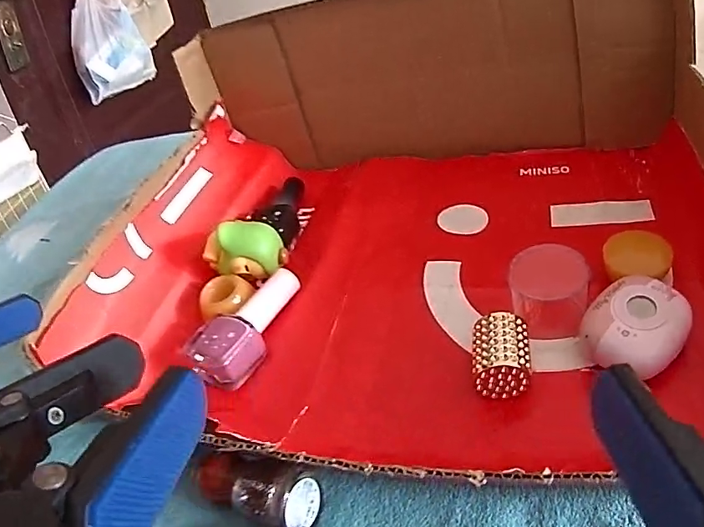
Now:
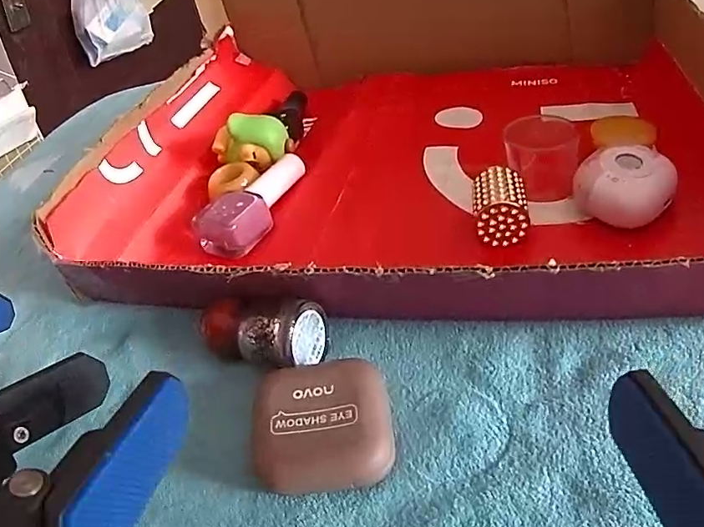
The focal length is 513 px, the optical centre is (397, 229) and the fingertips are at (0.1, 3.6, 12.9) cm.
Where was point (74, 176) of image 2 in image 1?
[62, 293]
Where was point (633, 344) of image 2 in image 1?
[627, 517]
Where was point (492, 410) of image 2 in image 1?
out of view
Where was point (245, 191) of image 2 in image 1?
[237, 315]
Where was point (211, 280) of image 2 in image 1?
[202, 443]
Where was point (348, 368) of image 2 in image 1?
out of view
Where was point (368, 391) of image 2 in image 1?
out of view
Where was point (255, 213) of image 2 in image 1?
[247, 347]
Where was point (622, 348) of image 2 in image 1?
[615, 522]
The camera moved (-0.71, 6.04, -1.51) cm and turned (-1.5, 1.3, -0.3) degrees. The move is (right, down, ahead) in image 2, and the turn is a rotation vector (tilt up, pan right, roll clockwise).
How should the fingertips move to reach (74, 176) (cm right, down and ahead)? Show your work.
In image 1: (62, 293)
Lens distortion: too large to triangulate
Estimated depth ~ 25.5 cm
Right of the camera ~ -18.8 cm
Down from the camera ~ -3.1 cm
Offset = (right, down, depth) - fingertips = (-18.8, -3.1, 25.5) - (0.1, 3.6, 12.9) = (-18.9, -6.7, 12.6) cm
Would closing now pinch that exact spot? no
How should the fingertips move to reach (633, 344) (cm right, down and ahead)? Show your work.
In image 1: (627, 517)
Lens distortion: too large to triangulate
Estimated depth ~ 17.5 cm
Right of the camera ~ 8.9 cm
Down from the camera ~ 4.4 cm
Offset = (right, down, depth) - fingertips = (8.9, 4.4, 17.5) - (0.1, 3.6, 12.9) = (8.8, 0.8, 4.6) cm
Would closing now pinch that exact spot? no
